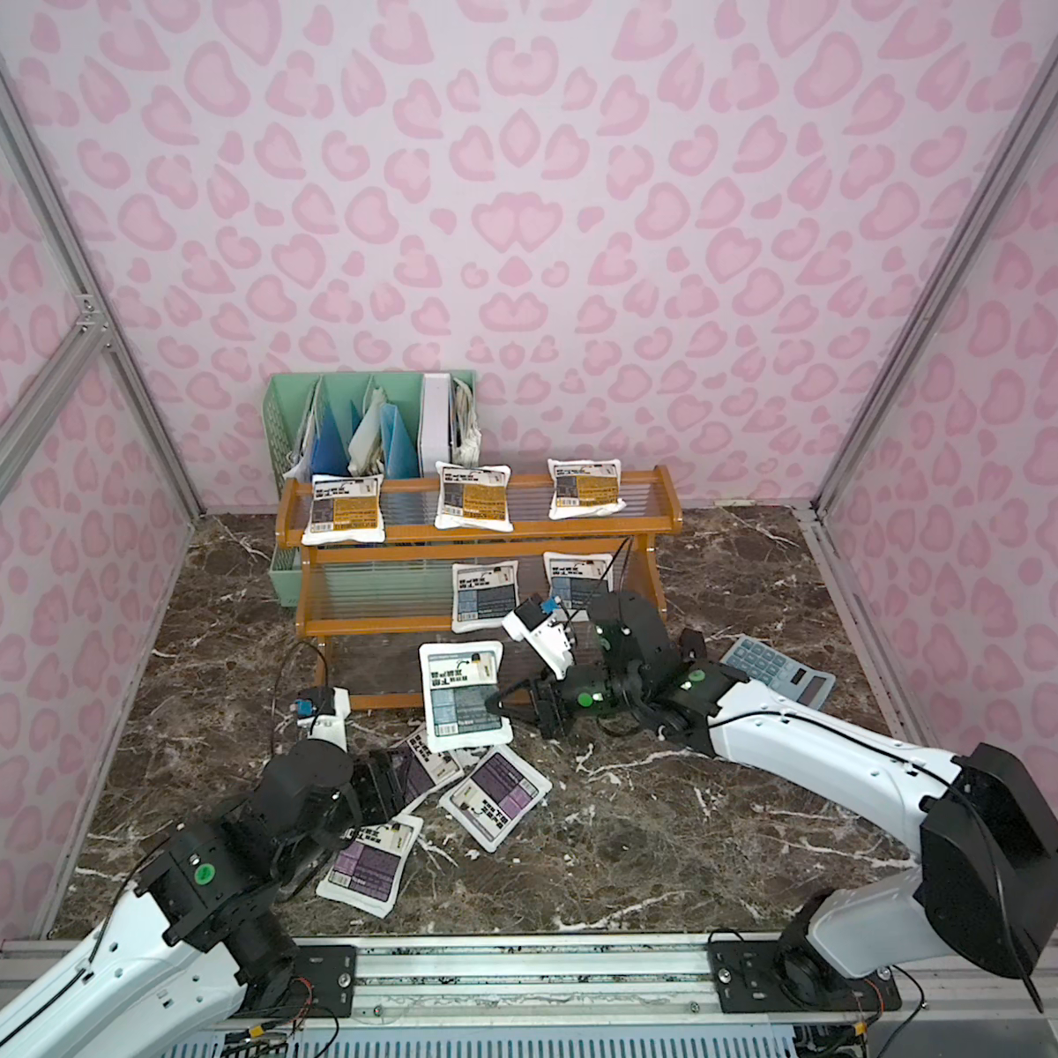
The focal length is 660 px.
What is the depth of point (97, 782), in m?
0.953
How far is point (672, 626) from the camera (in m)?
1.066
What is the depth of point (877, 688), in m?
1.013
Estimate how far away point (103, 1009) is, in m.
0.467
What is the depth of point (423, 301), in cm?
97.7
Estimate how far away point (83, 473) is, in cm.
95.6
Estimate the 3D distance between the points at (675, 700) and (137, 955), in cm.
47.8
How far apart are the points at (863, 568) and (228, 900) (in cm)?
113.3
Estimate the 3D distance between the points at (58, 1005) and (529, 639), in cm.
48.9
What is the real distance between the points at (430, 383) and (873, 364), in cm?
70.5
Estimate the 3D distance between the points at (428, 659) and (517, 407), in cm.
52.5
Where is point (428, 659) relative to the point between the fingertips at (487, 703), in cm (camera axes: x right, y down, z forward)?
-6.9, -5.0, 1.0
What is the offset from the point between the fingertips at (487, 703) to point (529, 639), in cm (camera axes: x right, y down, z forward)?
4.5, -8.0, -5.1
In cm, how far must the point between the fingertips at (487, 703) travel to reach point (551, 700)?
10.6
